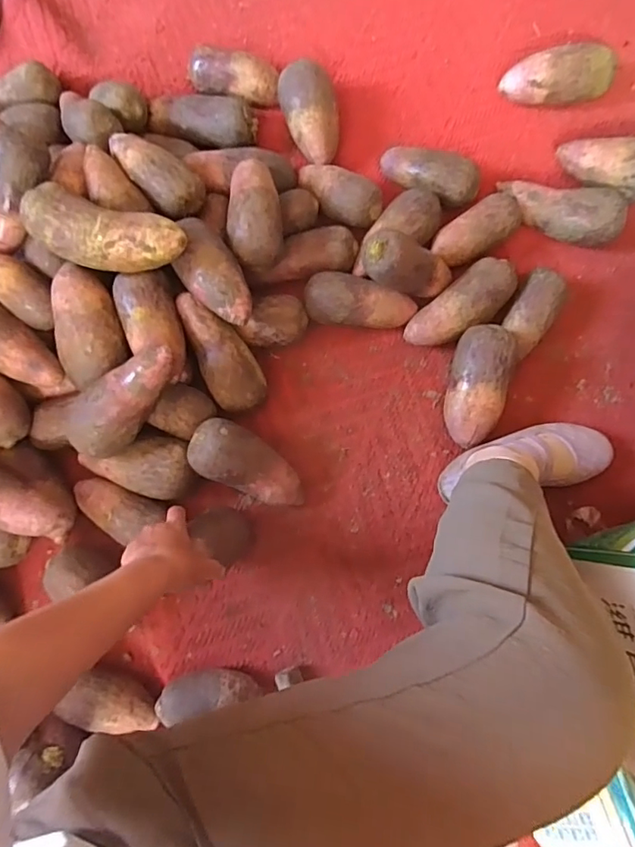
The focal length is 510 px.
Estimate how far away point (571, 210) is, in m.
0.74
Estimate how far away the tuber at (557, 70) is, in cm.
80.5
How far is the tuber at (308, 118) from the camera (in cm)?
78.5
